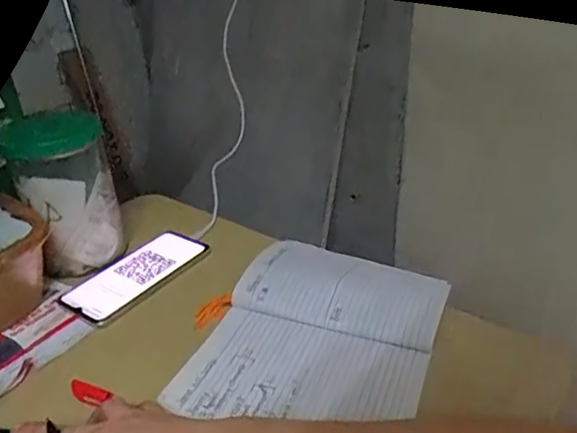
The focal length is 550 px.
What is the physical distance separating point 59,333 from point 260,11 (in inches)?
26.55

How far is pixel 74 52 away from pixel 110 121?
209 millimetres

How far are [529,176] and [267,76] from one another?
0.892m

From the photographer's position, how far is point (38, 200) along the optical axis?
55.7 centimetres

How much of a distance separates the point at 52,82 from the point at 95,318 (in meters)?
1.200

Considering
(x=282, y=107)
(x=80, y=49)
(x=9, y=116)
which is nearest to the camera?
(x=9, y=116)

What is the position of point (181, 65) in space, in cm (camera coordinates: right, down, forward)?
(-23.1, -32.4, 118.6)

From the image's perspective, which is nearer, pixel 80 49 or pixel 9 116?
pixel 9 116

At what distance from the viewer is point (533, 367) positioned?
1.565 feet

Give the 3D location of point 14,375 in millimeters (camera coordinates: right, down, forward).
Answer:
(-236, 137, 478)

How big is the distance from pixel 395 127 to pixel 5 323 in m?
0.619

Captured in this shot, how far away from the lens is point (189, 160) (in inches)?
49.21

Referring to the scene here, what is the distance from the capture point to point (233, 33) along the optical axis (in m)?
1.068

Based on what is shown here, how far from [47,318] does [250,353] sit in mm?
214

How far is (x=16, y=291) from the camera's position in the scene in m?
0.542

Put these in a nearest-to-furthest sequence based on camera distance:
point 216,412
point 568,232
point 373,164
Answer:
point 568,232, point 216,412, point 373,164

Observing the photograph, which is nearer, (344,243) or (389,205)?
(389,205)

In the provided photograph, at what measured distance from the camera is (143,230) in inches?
27.79

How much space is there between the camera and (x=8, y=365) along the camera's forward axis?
49.8 centimetres

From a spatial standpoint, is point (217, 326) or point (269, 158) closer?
point (217, 326)

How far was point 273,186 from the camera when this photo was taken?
1.330 m

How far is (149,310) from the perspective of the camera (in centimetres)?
54.8

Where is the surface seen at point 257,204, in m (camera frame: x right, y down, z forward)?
(-0.080, -0.031, 1.417)
